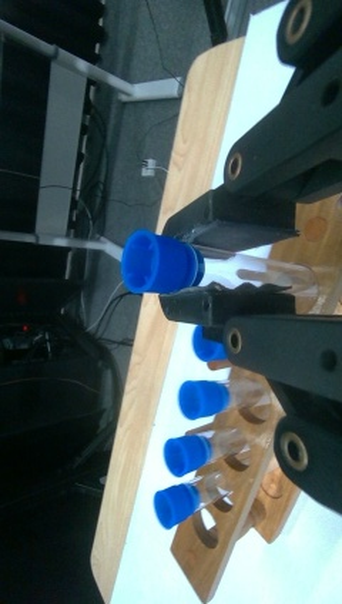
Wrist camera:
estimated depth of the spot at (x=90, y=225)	6.0 feet.
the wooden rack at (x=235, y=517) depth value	0.5 feet.
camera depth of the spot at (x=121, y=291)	5.4 feet.
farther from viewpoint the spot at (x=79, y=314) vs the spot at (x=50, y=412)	The spot at (x=79, y=314).
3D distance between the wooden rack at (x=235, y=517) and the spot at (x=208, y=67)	1.3 feet.
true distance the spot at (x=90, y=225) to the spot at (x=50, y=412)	3.5 feet.
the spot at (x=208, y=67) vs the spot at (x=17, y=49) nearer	The spot at (x=208, y=67).
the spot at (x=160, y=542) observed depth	1.2 feet.
